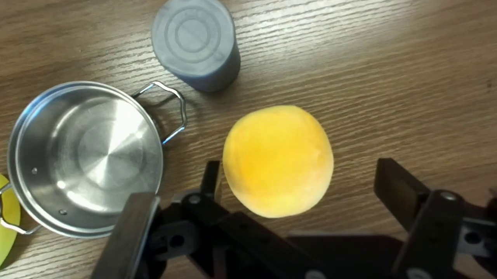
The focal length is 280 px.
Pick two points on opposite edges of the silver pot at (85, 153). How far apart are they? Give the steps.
Real size: about 10.1 cm
Edge pixels: (53, 231), (116, 88)
Apparent size = sqrt((116 - 53)^2 + (231 - 88)^2) = 156 px
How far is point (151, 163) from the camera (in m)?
0.209
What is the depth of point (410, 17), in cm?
20.6
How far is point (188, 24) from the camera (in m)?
0.142
